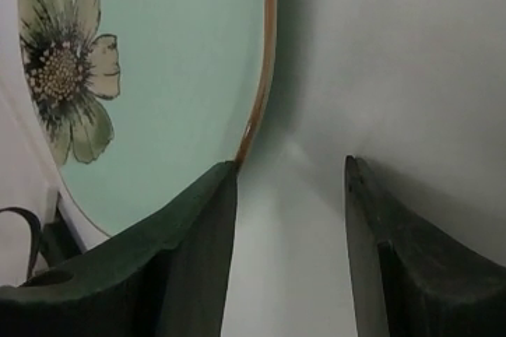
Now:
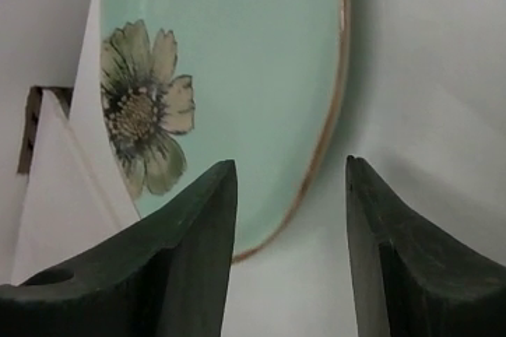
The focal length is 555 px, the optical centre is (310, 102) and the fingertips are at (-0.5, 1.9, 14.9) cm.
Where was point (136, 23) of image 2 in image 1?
out of view
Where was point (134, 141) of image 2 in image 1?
[59, 102]
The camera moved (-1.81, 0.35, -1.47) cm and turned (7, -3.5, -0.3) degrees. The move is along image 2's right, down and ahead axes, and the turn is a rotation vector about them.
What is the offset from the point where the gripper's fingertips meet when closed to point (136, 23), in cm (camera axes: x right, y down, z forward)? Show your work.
Match in image 1: out of view, so can't triangulate
Depth ≈ 30.1 cm
Right of the camera = (x - centre x) * depth / focal length = (136 - 310) * 30.1 / 555 = -9.4 cm
Down from the camera = (y - centre y) * depth / focal length = (23 - 102) * 30.1 / 555 = -4.3 cm
From the fingertips = (right, down, depth) - fingertips = (-9.4, -4.3, 30.1) - (-0.5, 1.9, 14.9) = (-8.9, -6.2, 15.2) cm
If I closed now, would that point be between the fingertips? no
